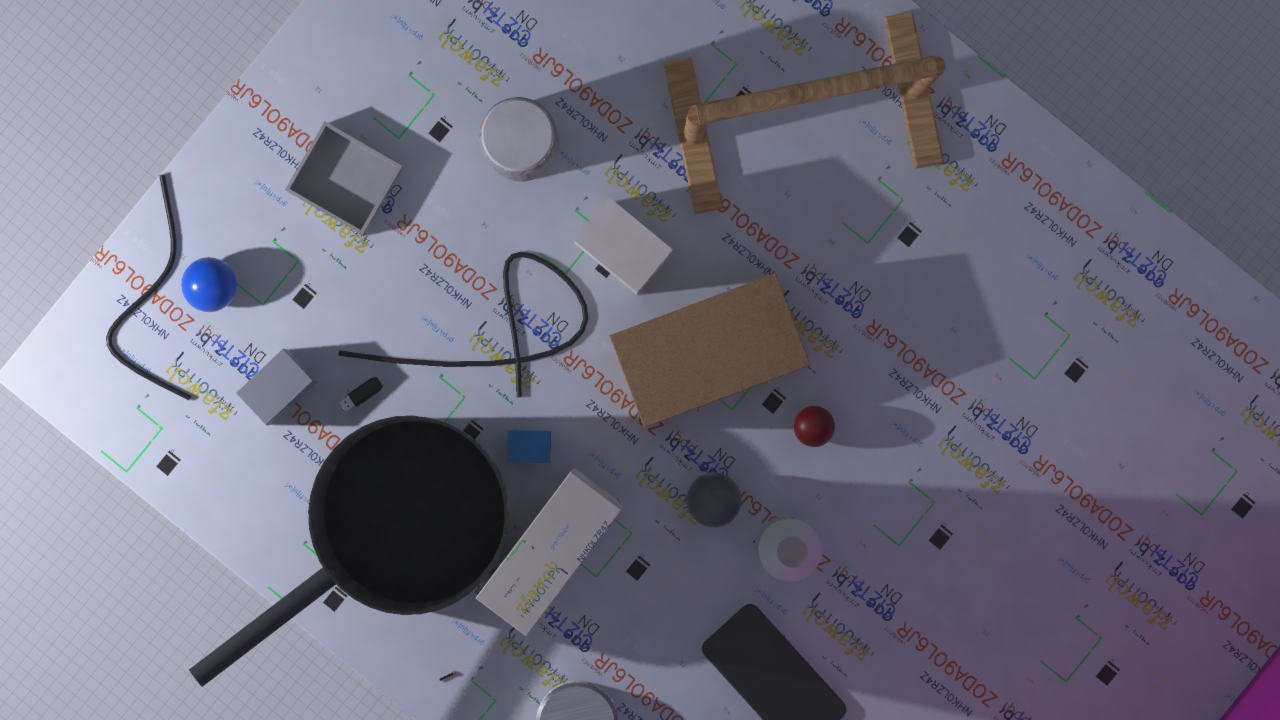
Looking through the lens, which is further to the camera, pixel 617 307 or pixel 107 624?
pixel 107 624

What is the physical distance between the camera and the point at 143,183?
4.374 m

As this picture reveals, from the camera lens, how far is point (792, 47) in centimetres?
363.9

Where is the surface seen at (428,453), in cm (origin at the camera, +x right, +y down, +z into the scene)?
(-21.8, 9.7, 362.9)

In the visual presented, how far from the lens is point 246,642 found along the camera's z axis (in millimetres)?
3496

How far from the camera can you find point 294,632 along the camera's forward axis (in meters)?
4.367

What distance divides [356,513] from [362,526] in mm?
15

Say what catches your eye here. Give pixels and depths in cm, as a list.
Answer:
- jar (519, 139): 351.3 cm
- phone (770, 670): 362.2 cm

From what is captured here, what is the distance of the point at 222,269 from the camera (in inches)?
141.28

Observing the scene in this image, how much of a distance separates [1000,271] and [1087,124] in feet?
2.591

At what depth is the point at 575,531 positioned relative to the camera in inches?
134.44

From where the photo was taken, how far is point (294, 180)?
142.15 inches

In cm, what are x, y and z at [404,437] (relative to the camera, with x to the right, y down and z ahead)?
(-24.3, 8.0, 362.9)

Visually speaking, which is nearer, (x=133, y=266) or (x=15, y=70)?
(x=133, y=266)

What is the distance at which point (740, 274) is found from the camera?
3636 millimetres

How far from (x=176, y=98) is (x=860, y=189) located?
1103 mm

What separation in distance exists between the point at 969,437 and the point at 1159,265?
0.871ft
